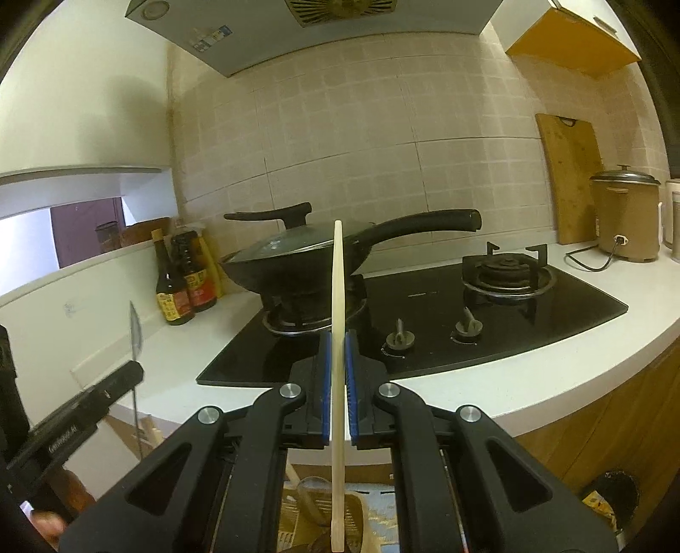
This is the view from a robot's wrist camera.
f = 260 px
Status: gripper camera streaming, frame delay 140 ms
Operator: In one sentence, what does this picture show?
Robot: A wrist or hand-held gripper holds a thin pale stick in a kitchen, with a pan on a black gas hob, bottles on the left of the white counter and a cutting board on the right.
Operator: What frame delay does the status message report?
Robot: The status message reports a frame delay of 140 ms.
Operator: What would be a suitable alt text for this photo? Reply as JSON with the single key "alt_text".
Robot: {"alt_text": "A gripper holding a pale stick upright in a kitchen, facing a counter and a tiled wall"}
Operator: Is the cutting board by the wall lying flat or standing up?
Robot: Standing up, leaning on the wall
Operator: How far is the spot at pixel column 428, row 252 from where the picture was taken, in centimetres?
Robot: 75.8 cm.
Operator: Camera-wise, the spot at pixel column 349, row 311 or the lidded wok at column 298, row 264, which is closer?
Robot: The lidded wok at column 298, row 264.
